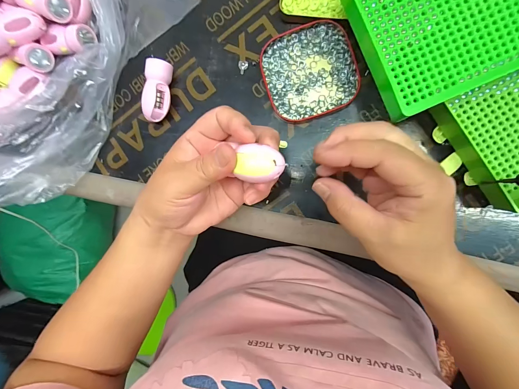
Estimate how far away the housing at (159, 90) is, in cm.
32.1
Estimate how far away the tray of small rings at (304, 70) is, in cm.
30.5
